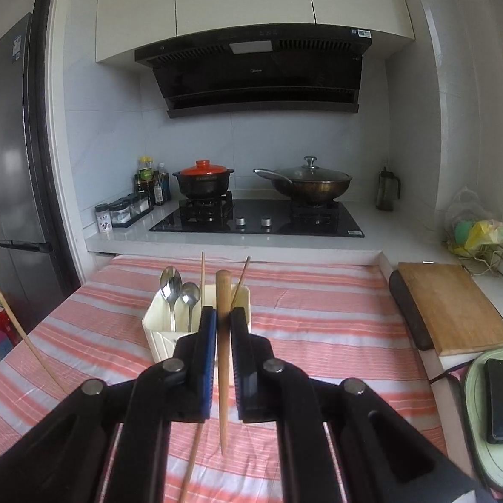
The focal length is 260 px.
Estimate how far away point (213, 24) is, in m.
0.683
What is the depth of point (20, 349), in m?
0.444
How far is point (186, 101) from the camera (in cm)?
108.7
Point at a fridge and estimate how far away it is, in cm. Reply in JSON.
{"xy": [7, 179], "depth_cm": 86.6}
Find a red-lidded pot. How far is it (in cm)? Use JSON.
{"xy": [205, 181], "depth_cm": 97.8}
